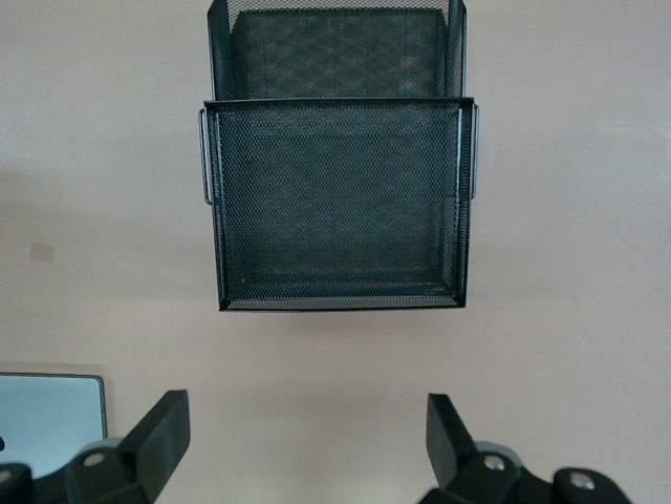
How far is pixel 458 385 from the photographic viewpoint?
1.917 ft

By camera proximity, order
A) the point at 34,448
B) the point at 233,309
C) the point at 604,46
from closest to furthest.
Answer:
1. the point at 233,309
2. the point at 604,46
3. the point at 34,448

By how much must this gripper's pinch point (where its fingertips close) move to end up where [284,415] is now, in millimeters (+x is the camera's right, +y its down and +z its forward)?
(-67, 176, 427)

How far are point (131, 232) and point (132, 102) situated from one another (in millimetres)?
167

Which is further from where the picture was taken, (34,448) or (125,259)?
(34,448)

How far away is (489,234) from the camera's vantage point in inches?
21.51

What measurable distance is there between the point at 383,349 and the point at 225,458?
290 millimetres

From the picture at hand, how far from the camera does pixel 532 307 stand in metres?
0.565

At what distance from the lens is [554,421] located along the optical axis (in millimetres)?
596

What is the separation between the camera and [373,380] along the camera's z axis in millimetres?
582

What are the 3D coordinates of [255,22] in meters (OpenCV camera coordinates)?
(-0.102, -0.283, 0.493)

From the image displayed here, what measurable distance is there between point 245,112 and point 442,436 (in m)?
0.345

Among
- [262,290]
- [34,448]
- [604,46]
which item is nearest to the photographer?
[262,290]

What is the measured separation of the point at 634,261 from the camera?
1.818 ft

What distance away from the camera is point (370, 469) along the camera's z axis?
607 mm

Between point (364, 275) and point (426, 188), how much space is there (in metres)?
0.142

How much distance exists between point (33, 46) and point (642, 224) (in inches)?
32.30

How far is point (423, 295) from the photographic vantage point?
0.424m

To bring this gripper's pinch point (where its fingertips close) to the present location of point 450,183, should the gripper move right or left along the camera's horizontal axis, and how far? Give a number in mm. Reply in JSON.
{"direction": "right", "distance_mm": 132}

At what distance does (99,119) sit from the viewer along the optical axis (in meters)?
0.514

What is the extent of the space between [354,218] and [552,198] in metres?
0.265

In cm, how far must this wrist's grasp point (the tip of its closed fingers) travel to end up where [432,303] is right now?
26.4

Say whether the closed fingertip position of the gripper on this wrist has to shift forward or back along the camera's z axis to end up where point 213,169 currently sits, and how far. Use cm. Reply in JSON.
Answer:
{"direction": "forward", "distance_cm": 22.8}

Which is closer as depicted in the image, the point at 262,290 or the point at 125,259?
the point at 262,290

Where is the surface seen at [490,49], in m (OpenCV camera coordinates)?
(0.190, -0.255, 0.503)

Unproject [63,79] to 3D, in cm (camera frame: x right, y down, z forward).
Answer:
(-34.6, -21.9, 50.5)

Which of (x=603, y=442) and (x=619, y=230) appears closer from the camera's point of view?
(x=619, y=230)
